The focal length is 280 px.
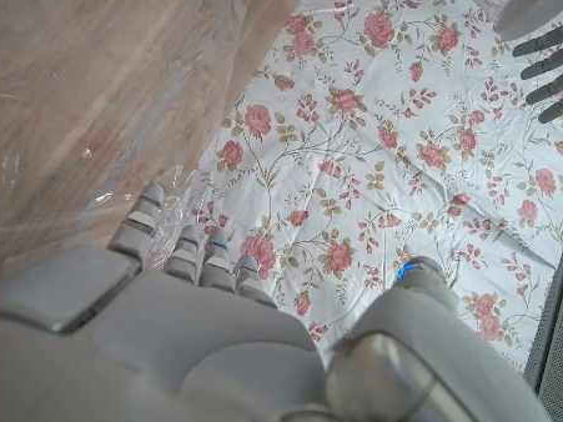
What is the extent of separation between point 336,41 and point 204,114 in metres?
0.43

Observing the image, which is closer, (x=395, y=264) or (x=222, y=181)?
(x=222, y=181)

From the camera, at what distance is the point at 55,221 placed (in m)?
0.20

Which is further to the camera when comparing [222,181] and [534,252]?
[534,252]

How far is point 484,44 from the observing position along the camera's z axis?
31.35 inches

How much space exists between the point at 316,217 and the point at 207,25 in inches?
16.45

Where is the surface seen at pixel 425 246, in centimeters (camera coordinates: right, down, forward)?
(32.6, 7.8, 68.3)

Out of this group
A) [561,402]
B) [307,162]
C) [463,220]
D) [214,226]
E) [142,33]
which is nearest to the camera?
[142,33]

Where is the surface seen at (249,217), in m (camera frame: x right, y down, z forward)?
(-0.072, 0.014, 0.583)

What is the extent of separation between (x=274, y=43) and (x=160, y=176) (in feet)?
1.43

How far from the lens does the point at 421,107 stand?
726 millimetres

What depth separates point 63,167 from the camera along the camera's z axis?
0.18m

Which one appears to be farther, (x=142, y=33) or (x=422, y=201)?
(x=422, y=201)

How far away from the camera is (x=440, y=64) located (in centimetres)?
75.6

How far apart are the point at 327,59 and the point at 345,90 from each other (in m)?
0.08

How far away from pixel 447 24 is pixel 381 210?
0.48 metres

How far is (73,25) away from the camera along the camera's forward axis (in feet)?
0.46

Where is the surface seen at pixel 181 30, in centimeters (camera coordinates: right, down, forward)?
(-9.1, -15.0, 24.8)

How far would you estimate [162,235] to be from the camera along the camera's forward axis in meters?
0.53

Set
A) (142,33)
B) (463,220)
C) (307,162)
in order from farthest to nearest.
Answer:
(463,220) → (307,162) → (142,33)

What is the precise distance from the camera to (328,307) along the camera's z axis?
589mm

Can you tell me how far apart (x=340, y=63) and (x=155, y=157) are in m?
0.53

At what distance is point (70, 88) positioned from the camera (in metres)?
0.16
